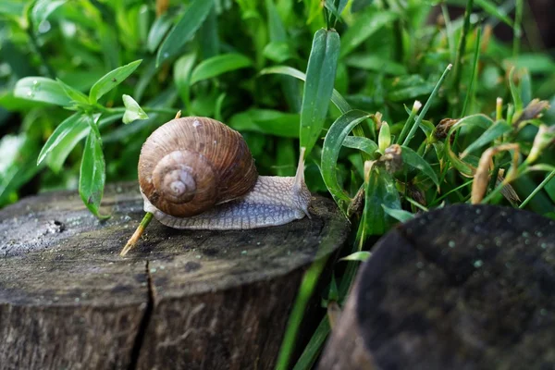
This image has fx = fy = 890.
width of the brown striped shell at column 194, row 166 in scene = 37 millimetres
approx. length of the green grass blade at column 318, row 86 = 39 millimetres
